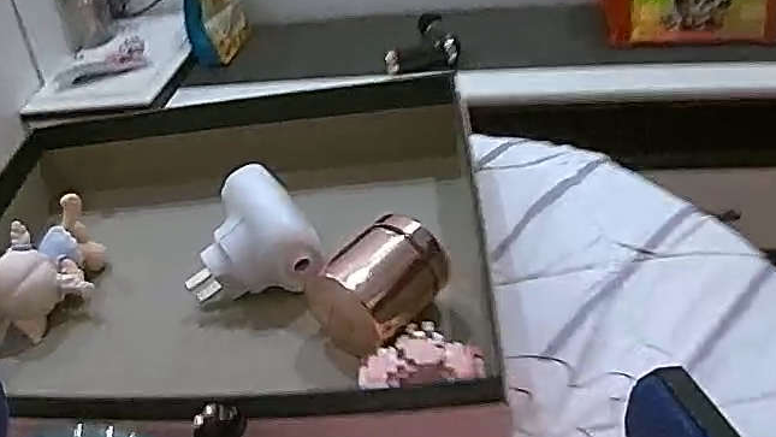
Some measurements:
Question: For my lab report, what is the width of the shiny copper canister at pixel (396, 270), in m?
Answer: around 0.044 m

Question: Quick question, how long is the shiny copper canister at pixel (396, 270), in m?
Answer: around 0.064 m

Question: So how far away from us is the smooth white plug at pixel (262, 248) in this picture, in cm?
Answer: around 35.2 cm

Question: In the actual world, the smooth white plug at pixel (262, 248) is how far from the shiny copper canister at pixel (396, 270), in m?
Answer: around 0.068 m

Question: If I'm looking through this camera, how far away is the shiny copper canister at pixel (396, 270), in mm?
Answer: around 322 mm

